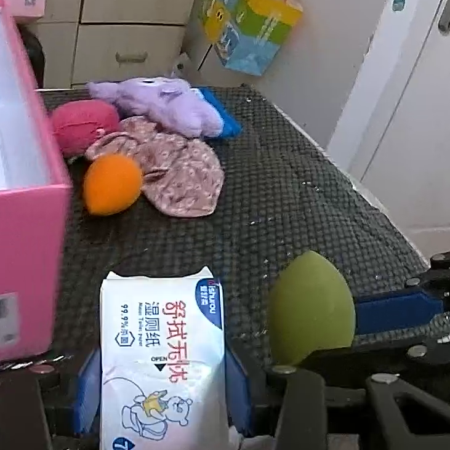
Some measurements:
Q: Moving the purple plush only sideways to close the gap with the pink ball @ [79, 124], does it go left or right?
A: left
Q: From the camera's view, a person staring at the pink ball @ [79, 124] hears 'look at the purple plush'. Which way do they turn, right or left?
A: right
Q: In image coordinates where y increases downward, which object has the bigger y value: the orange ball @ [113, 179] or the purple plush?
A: the orange ball
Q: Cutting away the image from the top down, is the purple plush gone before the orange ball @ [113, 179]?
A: yes
